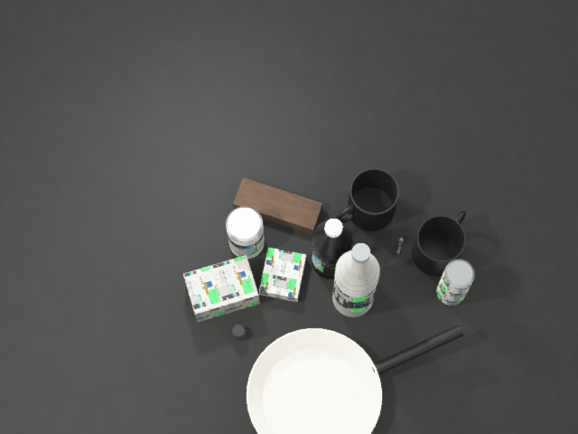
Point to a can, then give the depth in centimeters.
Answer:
(245, 231), 218.8 centimeters

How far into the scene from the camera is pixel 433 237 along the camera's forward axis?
230.6cm

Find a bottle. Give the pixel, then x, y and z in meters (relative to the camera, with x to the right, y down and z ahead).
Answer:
(356, 281), at (0.113, 0.108, 2.066)

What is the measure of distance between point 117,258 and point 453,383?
66.3cm

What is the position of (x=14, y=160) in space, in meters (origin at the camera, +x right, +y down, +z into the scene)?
(-0.527, -0.108, 2.362)

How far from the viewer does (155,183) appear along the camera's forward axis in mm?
2347

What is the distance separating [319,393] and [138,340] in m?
0.345

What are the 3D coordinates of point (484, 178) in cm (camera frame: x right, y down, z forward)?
(37.3, -7.3, 234.6)

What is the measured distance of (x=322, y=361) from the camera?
223.6 cm

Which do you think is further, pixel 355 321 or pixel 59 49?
pixel 59 49

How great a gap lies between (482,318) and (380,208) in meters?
0.280

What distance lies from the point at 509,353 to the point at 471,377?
0.083 meters

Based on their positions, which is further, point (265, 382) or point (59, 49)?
point (59, 49)

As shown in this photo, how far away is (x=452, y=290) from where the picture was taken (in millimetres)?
2172

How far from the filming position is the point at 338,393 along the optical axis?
7.276ft

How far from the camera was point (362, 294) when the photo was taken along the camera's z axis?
210.5cm

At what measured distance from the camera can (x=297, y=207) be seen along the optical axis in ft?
7.532

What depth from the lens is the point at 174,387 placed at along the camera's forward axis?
2.227 m
